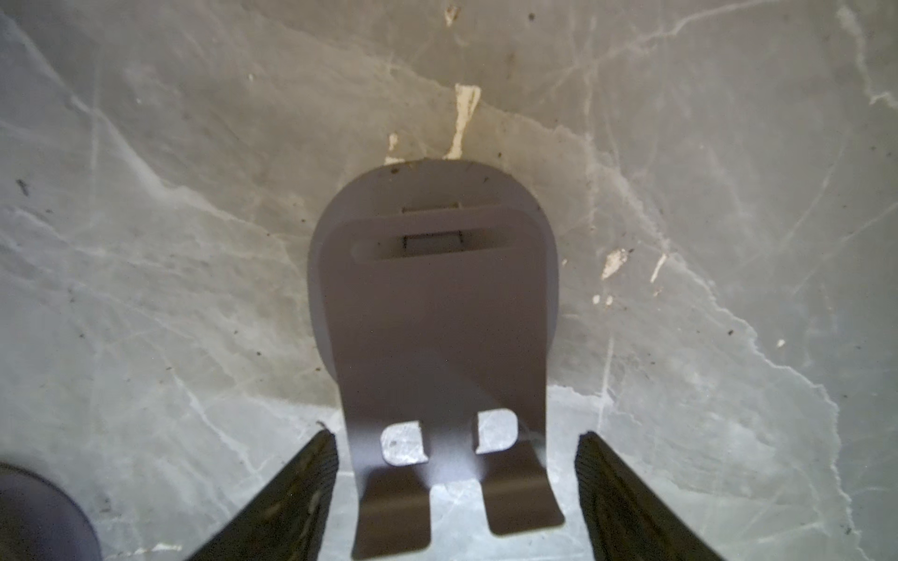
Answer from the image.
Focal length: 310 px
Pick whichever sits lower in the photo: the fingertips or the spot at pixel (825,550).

the spot at pixel (825,550)

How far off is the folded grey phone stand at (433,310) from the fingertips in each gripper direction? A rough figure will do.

left by 0.00 m, up by 0.04 m, forward by 0.01 m

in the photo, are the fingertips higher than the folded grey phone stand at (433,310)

no

